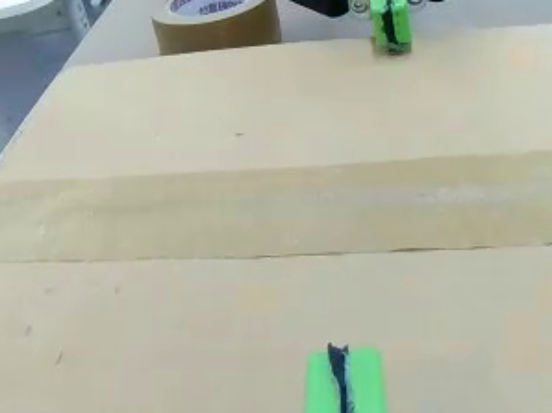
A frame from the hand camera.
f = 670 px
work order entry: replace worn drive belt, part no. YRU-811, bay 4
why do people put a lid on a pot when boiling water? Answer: it keeps the heat in so the water boils faster.
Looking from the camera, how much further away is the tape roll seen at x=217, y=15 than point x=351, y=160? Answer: approximately 29.4 cm
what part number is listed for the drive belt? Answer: YRU-811
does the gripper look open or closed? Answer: it looks open, with a wide gap between the green tips at the top and bottom.
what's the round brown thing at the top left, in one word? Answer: tape
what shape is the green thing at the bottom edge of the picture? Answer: flat and rectangular
